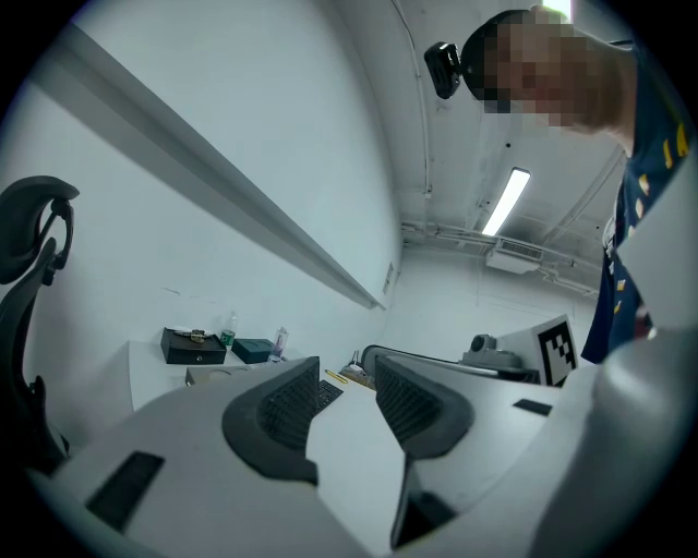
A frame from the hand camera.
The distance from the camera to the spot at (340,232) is one hundred sixteen centimetres.
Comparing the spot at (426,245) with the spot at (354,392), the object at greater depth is the spot at (426,245).
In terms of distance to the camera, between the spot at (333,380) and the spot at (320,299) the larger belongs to the spot at (320,299).
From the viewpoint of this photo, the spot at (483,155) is one hundred thirty-six centimetres away.
